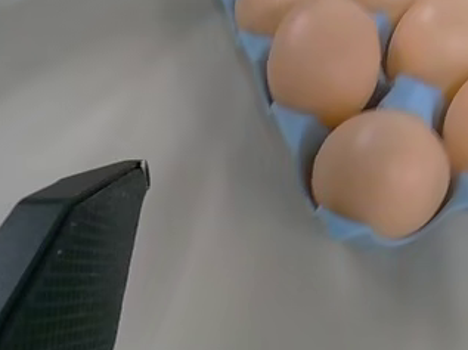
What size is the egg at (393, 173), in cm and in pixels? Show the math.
Actual size ≈ 3.9 cm
Edges: (327, 140), (443, 198)
Apparent size = √((443 - 327)² + (198 - 140)²) = 130 px
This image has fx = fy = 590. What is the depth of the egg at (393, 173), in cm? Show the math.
Depth = focal length · actual size / apparent size = 590 · 3.9 / 130 = 17.7 cm
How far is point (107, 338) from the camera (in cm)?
8.3
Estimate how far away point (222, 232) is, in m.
0.198
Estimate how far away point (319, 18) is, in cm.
20.6
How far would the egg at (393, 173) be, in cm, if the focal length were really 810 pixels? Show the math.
Depth = focal length · actual size / apparent size = 810 · 3.9 / 130 = 24.3 cm
